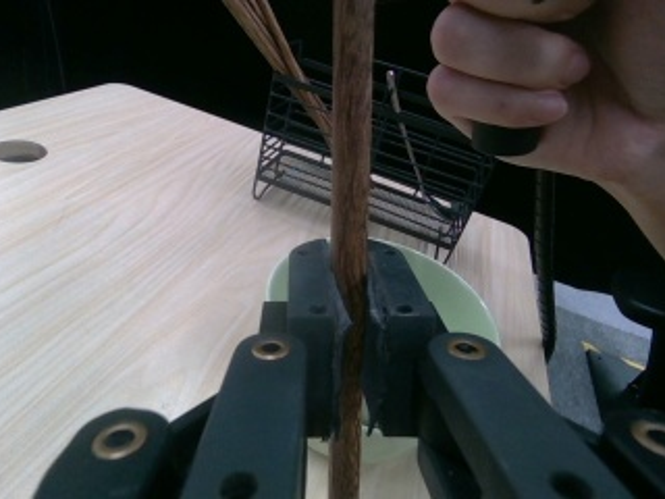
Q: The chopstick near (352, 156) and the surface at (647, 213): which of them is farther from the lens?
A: Of the chopstick near (352, 156) and the surface at (647, 213), the more remote from the camera is the surface at (647, 213).
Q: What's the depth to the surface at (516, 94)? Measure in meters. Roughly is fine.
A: From where the picture was taken, the surface at (516, 94) is about 0.15 meters away.
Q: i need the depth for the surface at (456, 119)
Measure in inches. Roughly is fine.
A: From where the picture was taken, the surface at (456, 119) is about 7 inches away.
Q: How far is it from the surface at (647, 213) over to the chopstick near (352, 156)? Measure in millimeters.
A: Between the surface at (647, 213) and the chopstick near (352, 156), the distance is 184 millimeters.
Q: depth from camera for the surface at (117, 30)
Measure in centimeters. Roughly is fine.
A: Along the camera's viewing axis, the surface at (117, 30) is 126 centimeters out.
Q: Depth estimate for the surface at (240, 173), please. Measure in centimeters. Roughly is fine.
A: In this image, the depth of the surface at (240, 173) is roughly 50 centimeters.
